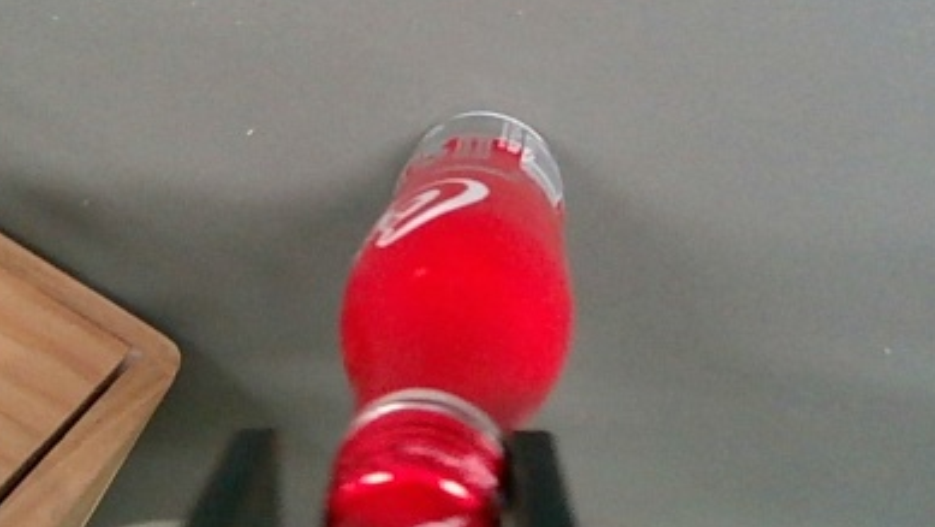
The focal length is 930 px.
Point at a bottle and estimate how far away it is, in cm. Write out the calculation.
Position in the image: (460, 306)
Edge pixels: (342, 328), (545, 396)
Apparent size = √((545 − 342)² + (396 − 328)²) = 214 px
True size ≈ 4.4 cm
Distance from the camera = focal length × true size / apparent size = 930 × 4.4 / 214 = 19.1 cm
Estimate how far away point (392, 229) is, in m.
0.206
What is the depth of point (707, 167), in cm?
30.5
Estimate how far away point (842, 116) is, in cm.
29.7
